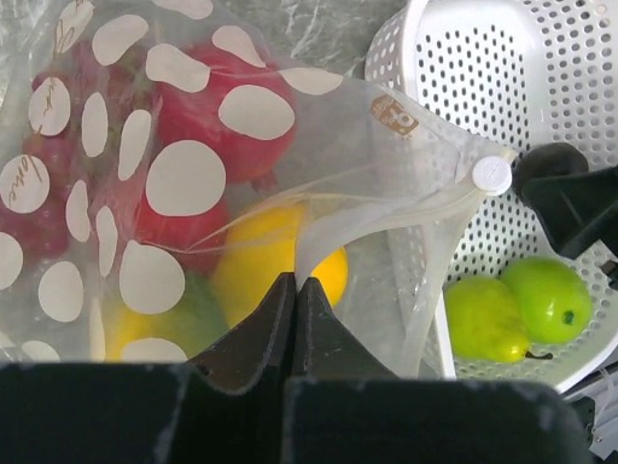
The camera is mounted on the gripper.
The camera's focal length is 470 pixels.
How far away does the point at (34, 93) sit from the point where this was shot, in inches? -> Roughly 10 inches
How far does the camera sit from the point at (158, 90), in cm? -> Roughly 19 centimetres
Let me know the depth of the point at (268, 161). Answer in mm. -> Roughly 188 millimetres
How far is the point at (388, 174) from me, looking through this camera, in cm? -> Roughly 19 centimetres
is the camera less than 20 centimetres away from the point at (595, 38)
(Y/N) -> N
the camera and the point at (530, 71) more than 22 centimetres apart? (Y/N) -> Y
